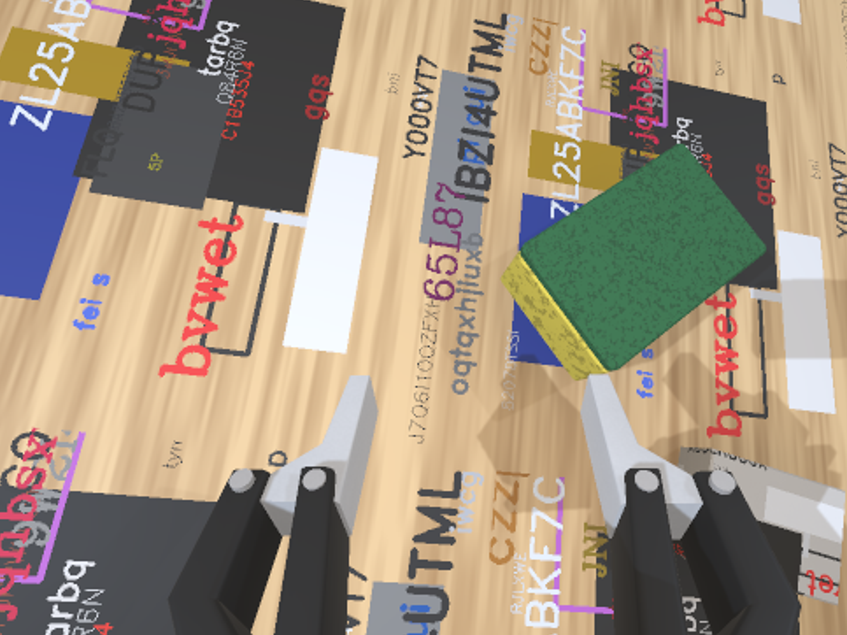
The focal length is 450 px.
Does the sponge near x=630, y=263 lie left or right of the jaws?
right
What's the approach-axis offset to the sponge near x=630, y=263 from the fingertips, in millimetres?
69 millimetres
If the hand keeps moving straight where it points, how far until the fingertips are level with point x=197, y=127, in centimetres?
12.6 centimetres
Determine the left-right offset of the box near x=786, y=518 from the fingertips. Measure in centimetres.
12.3 centimetres right
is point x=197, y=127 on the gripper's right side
no
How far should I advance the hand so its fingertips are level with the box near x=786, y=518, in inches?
0.3 inches
